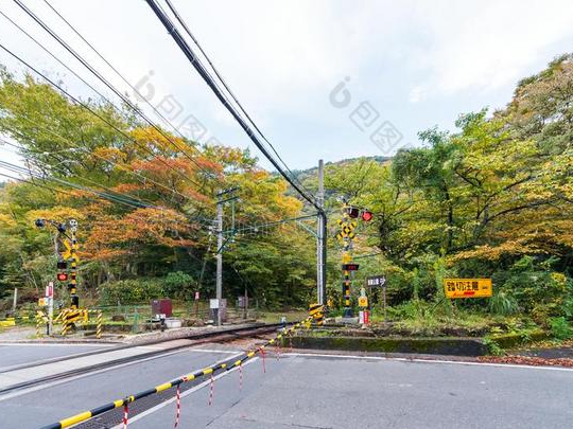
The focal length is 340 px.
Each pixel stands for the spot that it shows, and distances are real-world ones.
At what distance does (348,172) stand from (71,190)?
18.1 metres

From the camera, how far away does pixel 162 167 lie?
20.2 m

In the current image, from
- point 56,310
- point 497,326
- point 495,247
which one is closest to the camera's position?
point 497,326

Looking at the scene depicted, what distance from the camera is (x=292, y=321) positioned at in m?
21.1

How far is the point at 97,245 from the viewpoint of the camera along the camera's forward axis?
1989 centimetres

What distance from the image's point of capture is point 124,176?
76.1 ft

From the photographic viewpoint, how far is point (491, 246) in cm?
1257

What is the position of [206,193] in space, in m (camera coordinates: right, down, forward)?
(-5.44, -1.44, 23.17)

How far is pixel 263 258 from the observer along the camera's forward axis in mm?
23584

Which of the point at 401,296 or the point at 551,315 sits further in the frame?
the point at 401,296

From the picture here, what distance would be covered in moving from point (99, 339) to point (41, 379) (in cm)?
689

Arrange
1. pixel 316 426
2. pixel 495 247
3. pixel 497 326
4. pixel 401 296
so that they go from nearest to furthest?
pixel 316 426 < pixel 497 326 < pixel 495 247 < pixel 401 296

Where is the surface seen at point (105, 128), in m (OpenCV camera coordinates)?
(-12.21, -5.80, 22.83)

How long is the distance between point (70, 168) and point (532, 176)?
2727 centimetres

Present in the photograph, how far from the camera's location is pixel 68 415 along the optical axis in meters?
4.86

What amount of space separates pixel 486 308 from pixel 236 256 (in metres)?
15.4

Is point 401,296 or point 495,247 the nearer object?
point 495,247

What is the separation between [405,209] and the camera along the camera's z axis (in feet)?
49.7

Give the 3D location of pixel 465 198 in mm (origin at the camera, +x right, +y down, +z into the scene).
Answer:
(6835, -610, 13440)

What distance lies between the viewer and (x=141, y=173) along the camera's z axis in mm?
21276

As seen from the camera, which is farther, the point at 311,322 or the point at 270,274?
the point at 270,274

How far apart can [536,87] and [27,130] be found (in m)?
29.2

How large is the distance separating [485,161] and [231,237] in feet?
38.4
